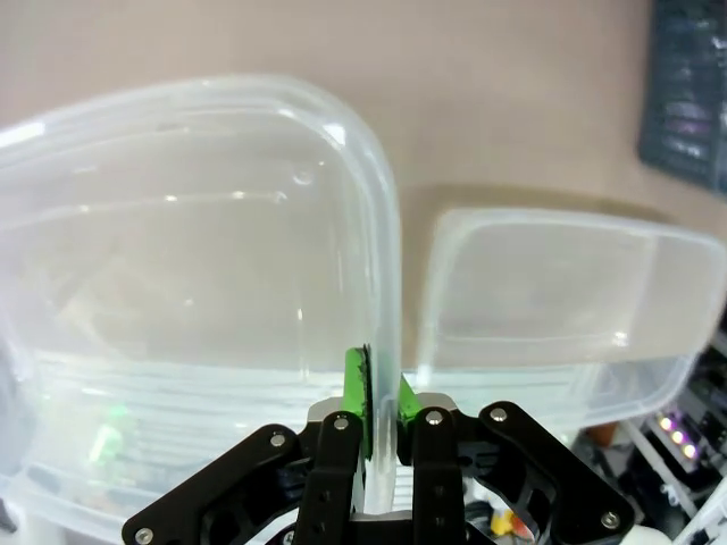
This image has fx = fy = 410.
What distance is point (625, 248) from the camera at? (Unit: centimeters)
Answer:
Maybe 40.4 cm.
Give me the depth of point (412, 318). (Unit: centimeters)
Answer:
About 41.4 cm.
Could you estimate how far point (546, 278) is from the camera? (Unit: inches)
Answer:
Point (546, 278) sits about 16.1 in away.
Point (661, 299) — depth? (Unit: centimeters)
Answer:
I'd estimate 43.8 cm.
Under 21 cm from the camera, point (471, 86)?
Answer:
No
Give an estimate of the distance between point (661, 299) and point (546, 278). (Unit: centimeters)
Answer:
19.6 cm
